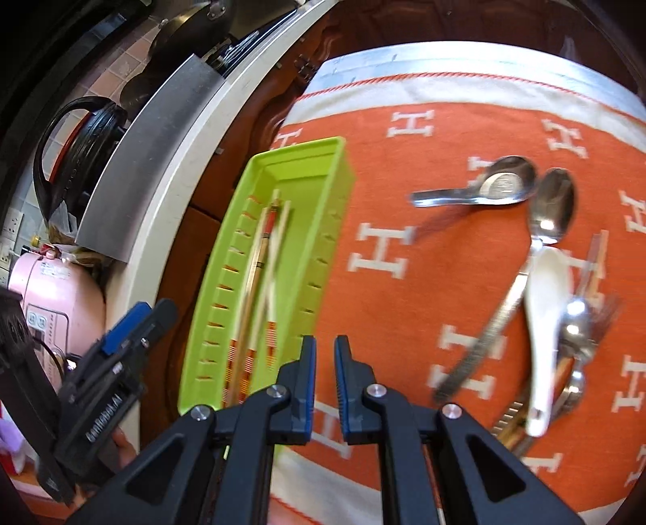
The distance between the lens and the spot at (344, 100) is 0.27 meters.
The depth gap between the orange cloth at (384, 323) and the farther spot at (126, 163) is 0.05 meters.
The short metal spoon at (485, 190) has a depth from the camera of 0.16 meters.
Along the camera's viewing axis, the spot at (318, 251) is 0.19 meters out.
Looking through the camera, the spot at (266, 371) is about 0.22 meters away.
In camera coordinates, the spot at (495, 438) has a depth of 0.05 meters.
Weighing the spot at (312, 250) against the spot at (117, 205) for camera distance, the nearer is the spot at (312, 250).
